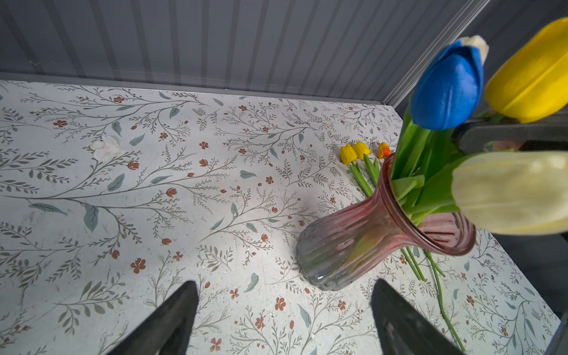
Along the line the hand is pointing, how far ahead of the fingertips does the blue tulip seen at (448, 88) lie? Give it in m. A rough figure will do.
Roughly 0.06 m.
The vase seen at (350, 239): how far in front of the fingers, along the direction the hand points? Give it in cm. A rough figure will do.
Approximately 11 cm.
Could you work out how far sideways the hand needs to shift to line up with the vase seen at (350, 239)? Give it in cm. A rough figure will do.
For the vase seen at (350, 239): 8 cm to the right.
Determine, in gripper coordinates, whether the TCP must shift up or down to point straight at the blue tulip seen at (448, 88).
For pointing at the blue tulip seen at (448, 88), the required vertical shift in the end effector's frame is up.
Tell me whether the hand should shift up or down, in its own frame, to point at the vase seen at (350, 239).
For pointing at the vase seen at (350, 239), the required vertical shift in the tool frame is down.
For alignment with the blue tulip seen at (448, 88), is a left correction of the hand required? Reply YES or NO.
NO
